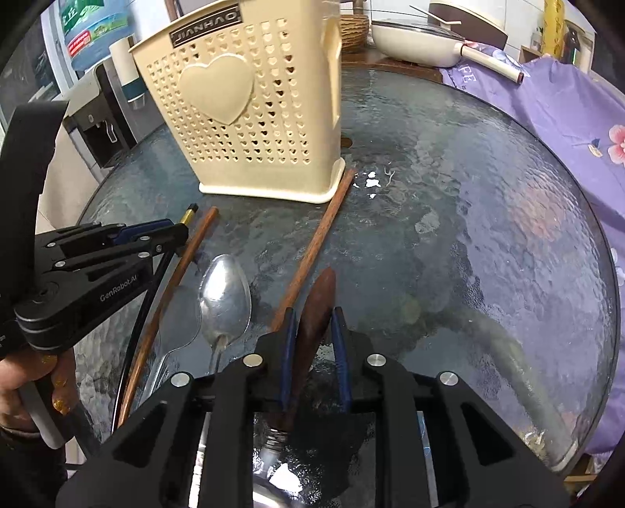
Operator: dist the wooden-handled utensil at (318, 309) to the steel spoon at (225, 301), in inches? Digits only.
Robot: 2.5
Operator: dist the spot at pixel (147, 286) to the spot at pixel (160, 105), in inches? Digits only.
Robot: 5.3
Operator: dist the spot at pixel (371, 453) to the spot at pixel (438, 352), in inches? Digits only.
Robot: 2.6
Operator: dist the spot at pixel (506, 252) to the spot at pixel (394, 232), in inches? Digits only.
Robot: 3.8
Operator: Say the depth of the wooden-handled utensil at (318, 309). Give it in inches. Digits only.
Robot: 4.8
Operator: Is the spot at pixel (438, 352) or the steel spoon at (225, 301) the nearer one?
Robot: spot at pixel (438, 352)
Operator: Estimate the distance from the camera to the spot at pixel (160, 105). Give it in inches. Digits only.
Robot: 5.1
Operator: What distance separates the spot at pixel (200, 224) from the camera, in inches? Digits only.
Robot: 7.5
